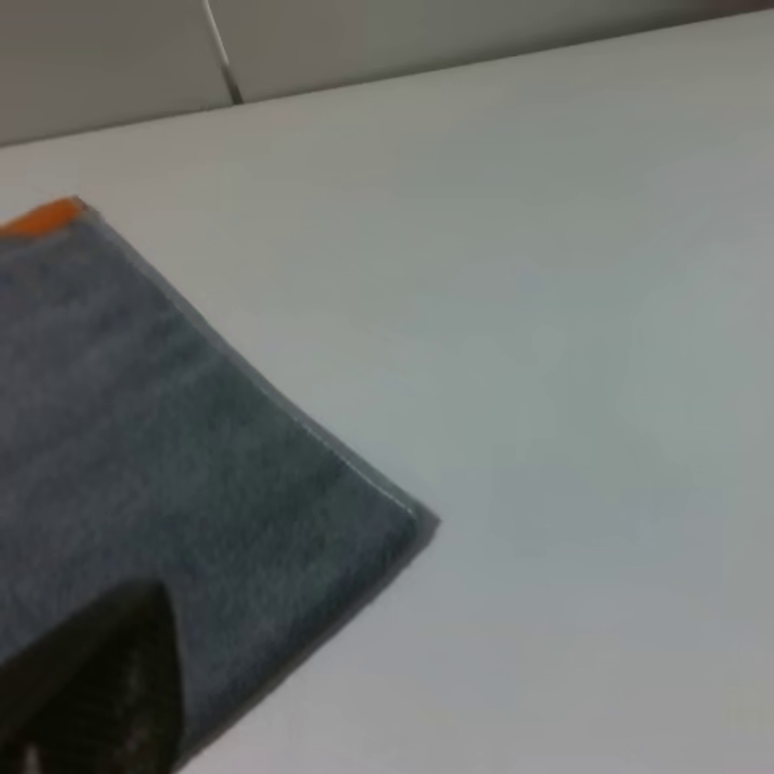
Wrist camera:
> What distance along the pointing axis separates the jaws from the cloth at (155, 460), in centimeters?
31.2 centimeters
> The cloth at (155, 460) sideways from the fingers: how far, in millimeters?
left by 170 millimeters
